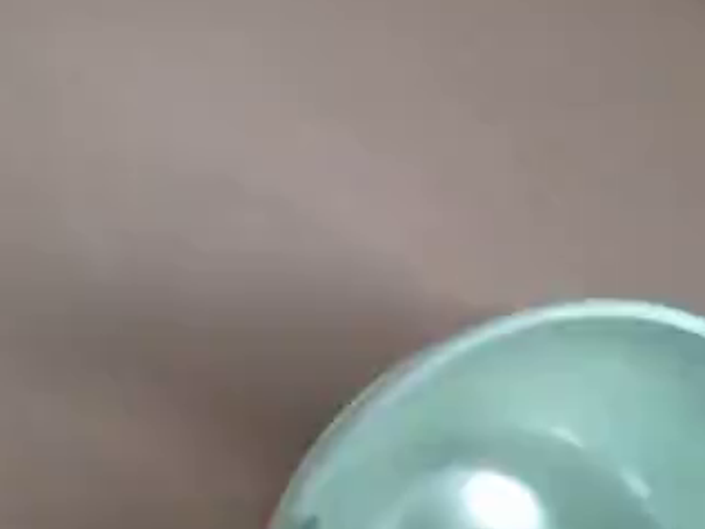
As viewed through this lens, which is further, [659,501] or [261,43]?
[261,43]

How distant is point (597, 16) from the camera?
256 mm

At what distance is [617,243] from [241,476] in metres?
0.129

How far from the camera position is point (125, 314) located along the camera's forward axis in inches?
9.74

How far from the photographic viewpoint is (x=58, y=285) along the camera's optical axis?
247 mm

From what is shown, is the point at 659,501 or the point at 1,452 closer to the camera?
the point at 659,501

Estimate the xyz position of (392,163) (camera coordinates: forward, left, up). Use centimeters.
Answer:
(25.2, -1.1, 2.9)

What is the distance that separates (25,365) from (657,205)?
7.48 inches

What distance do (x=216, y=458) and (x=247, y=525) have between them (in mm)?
22

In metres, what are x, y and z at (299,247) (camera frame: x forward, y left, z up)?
(0.250, 0.016, 0.005)

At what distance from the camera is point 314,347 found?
250 millimetres

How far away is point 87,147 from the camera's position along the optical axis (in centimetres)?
24.8

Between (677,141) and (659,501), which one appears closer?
(659,501)

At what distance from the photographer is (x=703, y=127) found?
0.842ft

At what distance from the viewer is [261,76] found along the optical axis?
25.1 cm

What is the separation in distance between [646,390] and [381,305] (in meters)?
0.096

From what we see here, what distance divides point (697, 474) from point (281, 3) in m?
0.168

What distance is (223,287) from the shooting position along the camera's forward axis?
0.249 meters

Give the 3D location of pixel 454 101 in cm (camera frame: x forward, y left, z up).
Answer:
(25.4, -2.9, 4.7)

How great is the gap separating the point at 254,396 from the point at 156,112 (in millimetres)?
87

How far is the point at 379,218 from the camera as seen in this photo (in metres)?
0.252
